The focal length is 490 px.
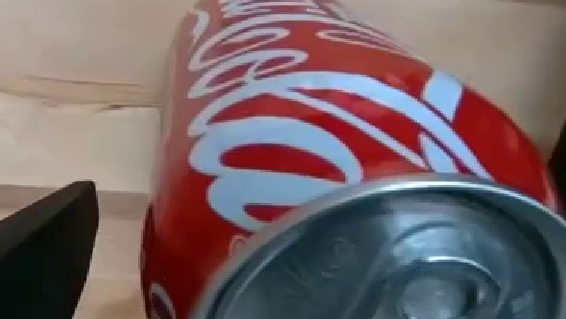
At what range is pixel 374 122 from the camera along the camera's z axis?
6.4cm

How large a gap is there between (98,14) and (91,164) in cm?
5.5

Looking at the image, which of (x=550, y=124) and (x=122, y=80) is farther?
(x=550, y=124)

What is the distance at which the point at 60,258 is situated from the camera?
8.6 cm

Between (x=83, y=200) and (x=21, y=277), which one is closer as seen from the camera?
(x=21, y=277)

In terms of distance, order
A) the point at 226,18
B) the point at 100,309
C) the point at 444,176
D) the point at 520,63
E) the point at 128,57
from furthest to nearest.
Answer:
the point at 100,309, the point at 520,63, the point at 128,57, the point at 226,18, the point at 444,176

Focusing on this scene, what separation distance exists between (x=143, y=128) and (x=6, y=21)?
0.06 metres

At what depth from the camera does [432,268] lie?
6.5 cm

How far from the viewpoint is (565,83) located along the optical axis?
185mm

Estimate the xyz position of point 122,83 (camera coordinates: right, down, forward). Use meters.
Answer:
(-0.054, -0.025, 0.158)

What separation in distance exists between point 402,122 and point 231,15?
0.06 m

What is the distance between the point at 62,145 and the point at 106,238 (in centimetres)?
4.2

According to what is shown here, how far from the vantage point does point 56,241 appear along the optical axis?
84 mm

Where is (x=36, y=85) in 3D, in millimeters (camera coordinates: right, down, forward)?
(-82, -25, 154)

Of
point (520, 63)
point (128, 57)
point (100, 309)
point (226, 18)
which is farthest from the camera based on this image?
point (100, 309)

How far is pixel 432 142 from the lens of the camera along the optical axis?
63 millimetres

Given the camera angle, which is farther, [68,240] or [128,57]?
[128,57]

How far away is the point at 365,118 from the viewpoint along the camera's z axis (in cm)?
6.4

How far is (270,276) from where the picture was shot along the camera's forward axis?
60 millimetres

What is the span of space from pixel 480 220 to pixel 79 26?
0.13 m

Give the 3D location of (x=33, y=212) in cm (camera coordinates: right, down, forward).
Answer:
(-4.4, 0.9, 8.3)

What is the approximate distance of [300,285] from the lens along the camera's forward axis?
0.06 m
